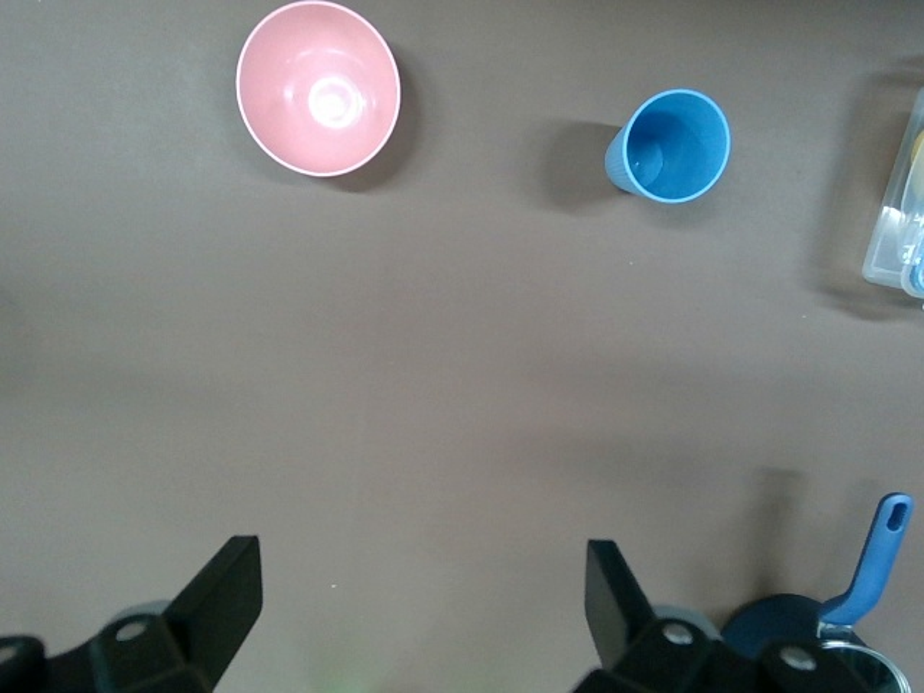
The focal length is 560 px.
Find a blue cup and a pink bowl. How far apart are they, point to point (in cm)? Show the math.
Blue cup: pixel (669, 155), depth ~ 51.5 cm
Pink bowl: pixel (319, 85), depth ~ 49.8 cm
Gap across the image ~ 32.4 cm
Depth gap = 51.5 - 49.8 = 1.7 cm
Distance = sqrt(gap across the image**2 + depth gap**2) = sqrt(32.4**2 + 1.7**2) = 32.4 cm
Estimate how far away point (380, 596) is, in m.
0.632
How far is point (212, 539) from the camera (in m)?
0.612
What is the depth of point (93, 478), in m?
0.593
